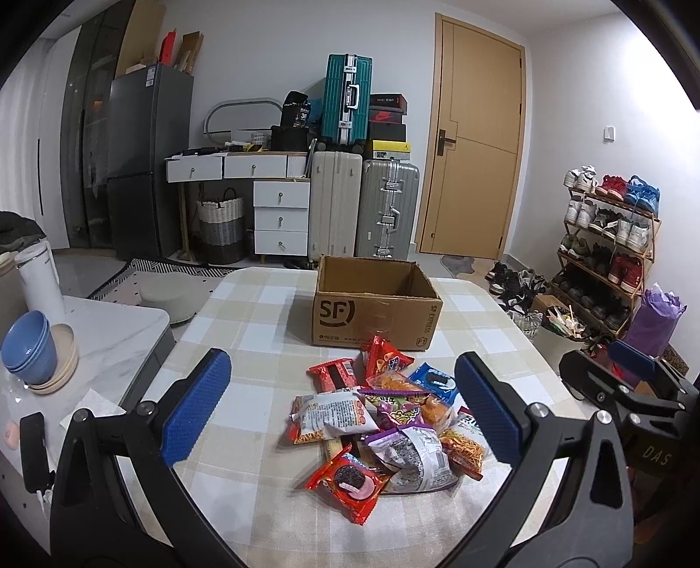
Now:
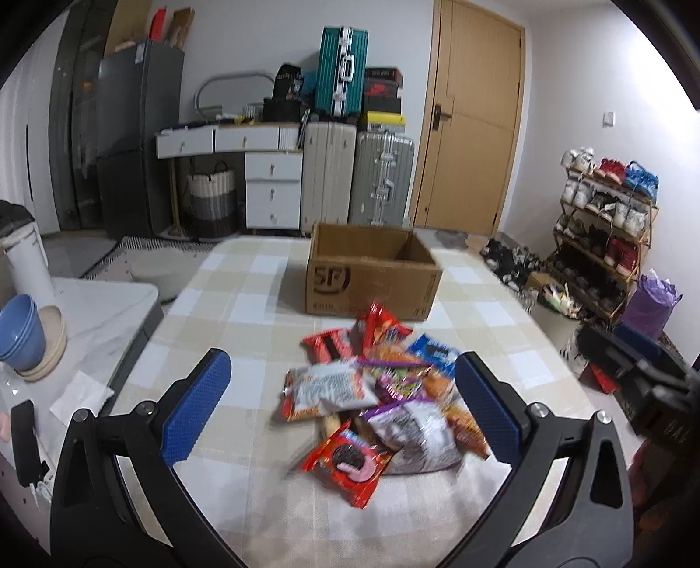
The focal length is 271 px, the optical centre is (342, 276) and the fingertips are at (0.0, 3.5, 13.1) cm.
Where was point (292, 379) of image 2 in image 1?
[298, 406]
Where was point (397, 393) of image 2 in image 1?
[396, 419]
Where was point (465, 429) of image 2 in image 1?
[461, 452]
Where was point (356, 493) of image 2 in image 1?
[356, 510]
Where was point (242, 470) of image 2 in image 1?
[250, 488]
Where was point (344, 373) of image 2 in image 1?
[348, 400]
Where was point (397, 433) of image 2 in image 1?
[395, 455]
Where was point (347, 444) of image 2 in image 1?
[349, 466]
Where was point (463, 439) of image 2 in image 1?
[459, 461]
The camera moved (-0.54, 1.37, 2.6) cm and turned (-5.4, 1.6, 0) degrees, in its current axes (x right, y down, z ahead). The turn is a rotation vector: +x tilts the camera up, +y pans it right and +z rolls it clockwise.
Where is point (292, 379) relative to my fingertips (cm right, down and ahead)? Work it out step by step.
Match in image 1: (298, 406)
Lens distortion: small
Corrected for the turn = (298, 406) rotated by (5.4, -1.6, 0) degrees = (292, 376)
Shift in y = 376 - 379 = -3 px, too small to triangulate
Estimated depth: about 33.9 cm
Right of the camera: about -6.7 cm
Down from the camera: about 13.9 cm
From the fingertips = (right, down, depth) - fingertips = (-6.7, 13.9, 33.9) - (0.0, 3.5, 13.1) = (-6.7, 10.4, 20.8) cm
If I closed now, would that point be between the fingertips? no
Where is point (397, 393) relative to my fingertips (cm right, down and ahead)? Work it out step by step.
Match in image 1: (396, 419)
Lens distortion: too large to triangulate
Estimated depth: about 29.6 cm
Right of the camera: about 6.5 cm
Down from the camera: about 14.1 cm
From the fingertips = (right, down, depth) - fingertips = (6.5, 14.1, 29.6) - (0.0, 3.5, 13.1) = (6.5, 10.6, 16.5) cm
If I closed now, would that point be between the fingertips? no
